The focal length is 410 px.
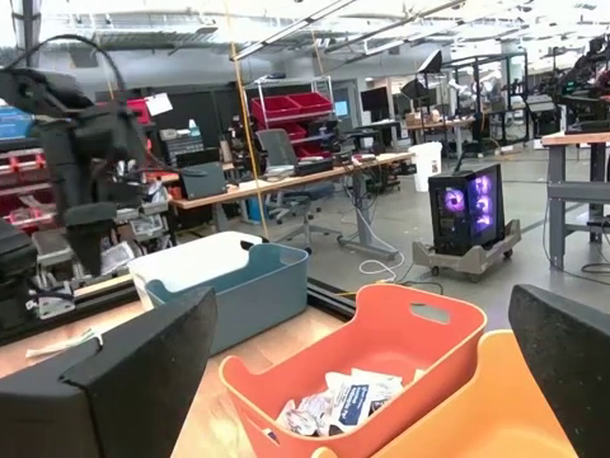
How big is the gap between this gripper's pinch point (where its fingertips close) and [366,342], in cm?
35.0

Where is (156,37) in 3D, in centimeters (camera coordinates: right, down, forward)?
(-162.9, -211.2, 459.4)

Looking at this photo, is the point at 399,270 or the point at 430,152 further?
the point at 430,152

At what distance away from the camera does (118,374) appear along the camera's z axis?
0.067m

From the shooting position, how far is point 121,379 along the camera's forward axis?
2.63 inches

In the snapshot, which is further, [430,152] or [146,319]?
[430,152]

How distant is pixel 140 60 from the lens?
461.6 cm

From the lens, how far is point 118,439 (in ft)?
0.219

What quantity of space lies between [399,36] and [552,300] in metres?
5.428

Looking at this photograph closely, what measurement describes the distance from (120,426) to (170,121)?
3.854 meters

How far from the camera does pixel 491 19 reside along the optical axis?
4739 mm

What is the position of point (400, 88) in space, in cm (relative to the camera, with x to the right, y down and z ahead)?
(112.6, -164.2, 476.3)

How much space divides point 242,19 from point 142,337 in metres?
5.198

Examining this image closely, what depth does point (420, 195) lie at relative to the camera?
4.473m

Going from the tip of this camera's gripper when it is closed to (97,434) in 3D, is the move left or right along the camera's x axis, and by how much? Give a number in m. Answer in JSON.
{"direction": "left", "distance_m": 0.046}

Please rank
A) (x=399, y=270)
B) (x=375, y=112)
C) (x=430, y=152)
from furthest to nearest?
(x=375, y=112) → (x=430, y=152) → (x=399, y=270)

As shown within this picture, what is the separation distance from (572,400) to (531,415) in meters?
0.282

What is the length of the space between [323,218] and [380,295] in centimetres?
373.2

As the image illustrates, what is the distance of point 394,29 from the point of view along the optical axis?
4843mm

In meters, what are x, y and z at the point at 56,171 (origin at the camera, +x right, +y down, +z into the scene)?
(-0.321, -0.075, 0.543)

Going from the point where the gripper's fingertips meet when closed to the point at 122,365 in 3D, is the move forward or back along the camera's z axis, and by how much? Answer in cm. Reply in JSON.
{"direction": "back", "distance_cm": 4.1}

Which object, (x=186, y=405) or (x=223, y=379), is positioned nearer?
(x=186, y=405)

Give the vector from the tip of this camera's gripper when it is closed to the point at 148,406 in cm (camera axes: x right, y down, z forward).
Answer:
(-4.4, 1.3, -3.3)

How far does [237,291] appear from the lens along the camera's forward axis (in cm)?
50.1

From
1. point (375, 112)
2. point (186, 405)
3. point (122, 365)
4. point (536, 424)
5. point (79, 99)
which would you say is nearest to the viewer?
point (122, 365)

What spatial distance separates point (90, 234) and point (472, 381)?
1.636ft

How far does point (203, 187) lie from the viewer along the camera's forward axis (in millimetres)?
2206
